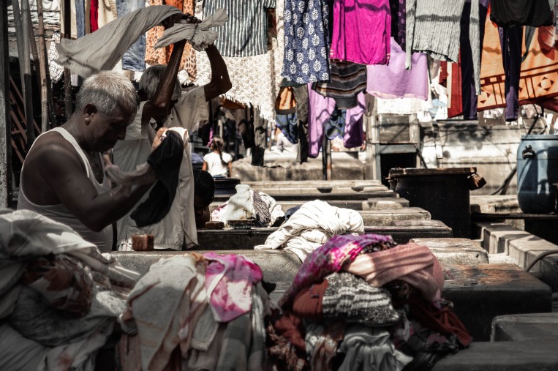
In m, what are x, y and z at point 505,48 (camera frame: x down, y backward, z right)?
(-1.81, -9.21, 2.99)

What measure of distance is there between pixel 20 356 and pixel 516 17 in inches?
267

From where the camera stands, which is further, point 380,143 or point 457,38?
point 380,143

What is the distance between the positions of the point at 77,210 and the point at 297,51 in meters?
5.40

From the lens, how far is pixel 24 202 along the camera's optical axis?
3151mm

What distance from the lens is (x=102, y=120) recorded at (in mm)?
3155

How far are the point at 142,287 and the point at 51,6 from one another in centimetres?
922

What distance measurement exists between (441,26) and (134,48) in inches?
137

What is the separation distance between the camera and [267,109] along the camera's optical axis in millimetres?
8479

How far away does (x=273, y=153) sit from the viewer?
91.0ft

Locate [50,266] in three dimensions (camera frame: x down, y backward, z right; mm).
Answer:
(311, -2677, -875)

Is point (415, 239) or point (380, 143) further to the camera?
point (380, 143)

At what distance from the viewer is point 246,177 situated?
24.0 m

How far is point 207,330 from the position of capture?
2.77m

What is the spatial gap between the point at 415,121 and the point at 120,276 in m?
20.9

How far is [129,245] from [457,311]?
264 centimetres

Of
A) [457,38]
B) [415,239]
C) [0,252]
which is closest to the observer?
[0,252]

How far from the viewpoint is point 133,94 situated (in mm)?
3197

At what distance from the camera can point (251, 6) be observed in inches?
304

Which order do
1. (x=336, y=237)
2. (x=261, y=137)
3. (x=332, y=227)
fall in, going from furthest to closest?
(x=261, y=137), (x=332, y=227), (x=336, y=237)

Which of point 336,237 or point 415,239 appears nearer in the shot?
point 336,237

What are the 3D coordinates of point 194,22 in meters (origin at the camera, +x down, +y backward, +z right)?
(-1.31, -5.59, -0.68)

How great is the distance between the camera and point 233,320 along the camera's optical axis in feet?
9.18
